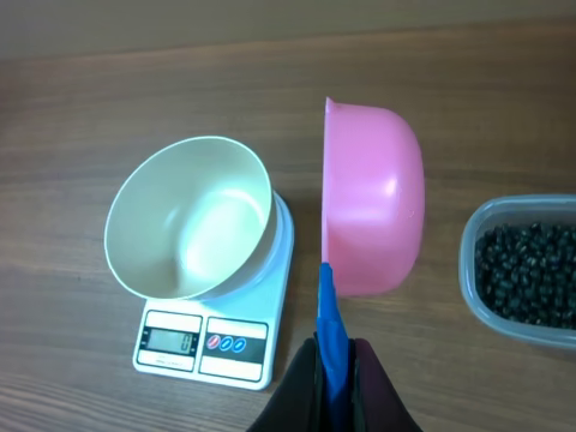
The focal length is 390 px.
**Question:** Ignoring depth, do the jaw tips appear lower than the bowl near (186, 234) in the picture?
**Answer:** yes

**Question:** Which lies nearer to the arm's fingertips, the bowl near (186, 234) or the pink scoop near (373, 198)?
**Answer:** the pink scoop

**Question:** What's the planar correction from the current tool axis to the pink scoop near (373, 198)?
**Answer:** right: 0.4 inches; up: 1.2 inches

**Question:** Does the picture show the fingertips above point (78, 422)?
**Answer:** yes

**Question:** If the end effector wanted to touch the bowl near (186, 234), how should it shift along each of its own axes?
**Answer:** left: 6.6 inches; down: 4.9 inches; forward: 12.0 inches

